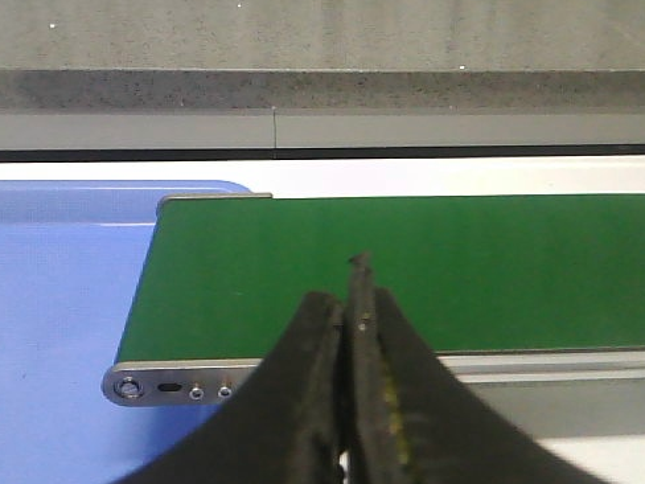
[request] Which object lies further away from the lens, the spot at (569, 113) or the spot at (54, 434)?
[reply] the spot at (569, 113)
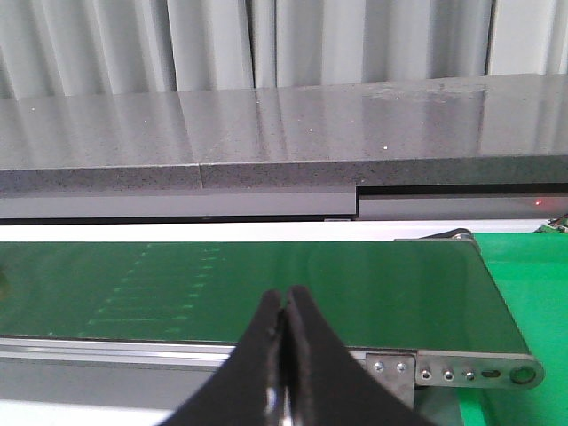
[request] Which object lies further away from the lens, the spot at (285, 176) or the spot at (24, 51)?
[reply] the spot at (24, 51)
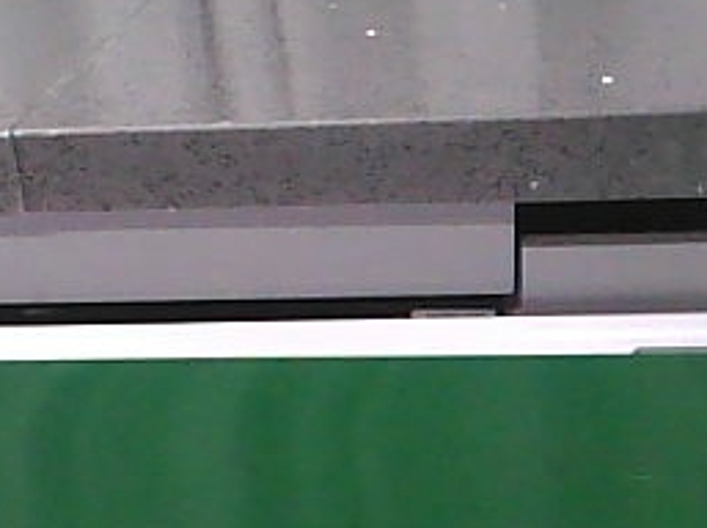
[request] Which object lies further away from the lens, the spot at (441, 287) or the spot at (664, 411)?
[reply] the spot at (441, 287)
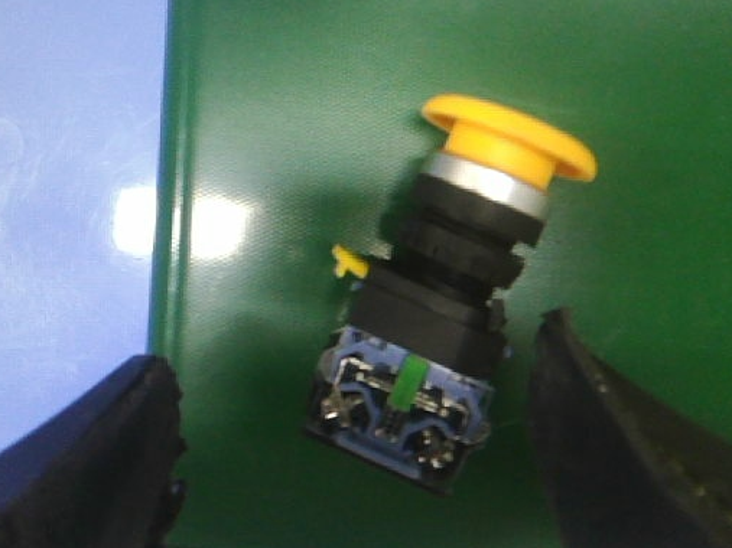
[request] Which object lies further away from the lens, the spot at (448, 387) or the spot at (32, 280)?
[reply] the spot at (32, 280)
